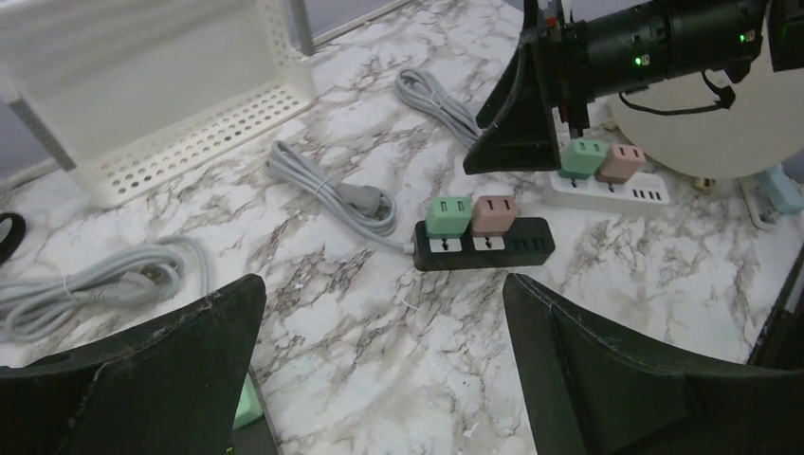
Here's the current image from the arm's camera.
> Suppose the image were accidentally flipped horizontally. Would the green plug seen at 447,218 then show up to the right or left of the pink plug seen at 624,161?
right
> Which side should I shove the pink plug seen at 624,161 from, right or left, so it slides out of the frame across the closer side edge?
left
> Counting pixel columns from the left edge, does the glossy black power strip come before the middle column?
no
